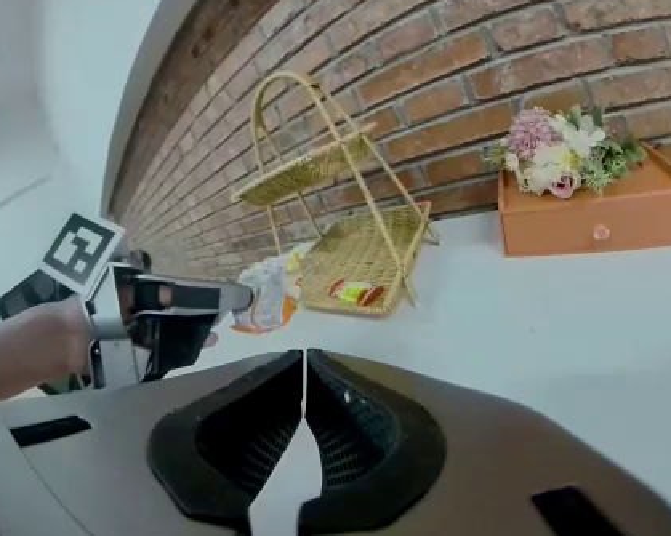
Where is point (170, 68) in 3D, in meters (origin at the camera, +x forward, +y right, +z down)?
(0.481, -0.494, -0.604)

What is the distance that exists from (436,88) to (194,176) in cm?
81.1

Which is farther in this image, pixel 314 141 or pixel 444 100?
pixel 314 141

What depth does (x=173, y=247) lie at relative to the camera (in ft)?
4.127

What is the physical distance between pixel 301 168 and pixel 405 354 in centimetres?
23.1

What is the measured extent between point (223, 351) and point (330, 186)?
41.1 cm

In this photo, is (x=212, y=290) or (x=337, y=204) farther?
(x=337, y=204)

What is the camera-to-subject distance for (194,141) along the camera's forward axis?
2.087 ft

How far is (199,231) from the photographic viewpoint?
3.189ft

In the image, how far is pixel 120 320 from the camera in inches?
5.47

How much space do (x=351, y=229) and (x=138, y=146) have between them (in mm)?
1100

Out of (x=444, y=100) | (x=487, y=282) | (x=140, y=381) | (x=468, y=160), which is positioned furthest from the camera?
(x=468, y=160)

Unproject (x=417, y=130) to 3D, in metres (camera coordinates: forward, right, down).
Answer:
(0.378, 0.150, -0.237)

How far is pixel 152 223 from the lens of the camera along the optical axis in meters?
1.237

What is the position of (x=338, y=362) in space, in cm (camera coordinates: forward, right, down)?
(10.3, 0.2, 4.1)

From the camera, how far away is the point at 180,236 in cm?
112.1

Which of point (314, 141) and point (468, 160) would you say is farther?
point (314, 141)

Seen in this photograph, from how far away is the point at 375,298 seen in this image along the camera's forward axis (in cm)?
31.9

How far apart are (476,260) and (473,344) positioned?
143mm

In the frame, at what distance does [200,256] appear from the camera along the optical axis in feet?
3.686

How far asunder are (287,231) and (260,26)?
20.82 inches

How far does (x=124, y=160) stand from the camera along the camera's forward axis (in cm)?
97.2

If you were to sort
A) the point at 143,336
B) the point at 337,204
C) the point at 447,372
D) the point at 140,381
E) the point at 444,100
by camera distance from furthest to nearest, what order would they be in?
the point at 337,204
the point at 444,100
the point at 447,372
the point at 143,336
the point at 140,381
